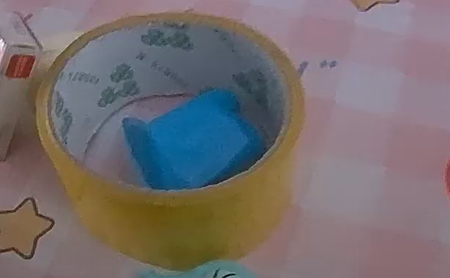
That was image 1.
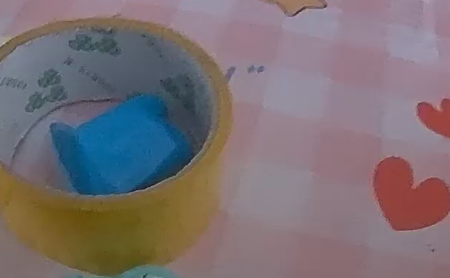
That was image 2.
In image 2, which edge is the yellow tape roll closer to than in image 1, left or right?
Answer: left
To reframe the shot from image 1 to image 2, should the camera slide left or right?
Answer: right
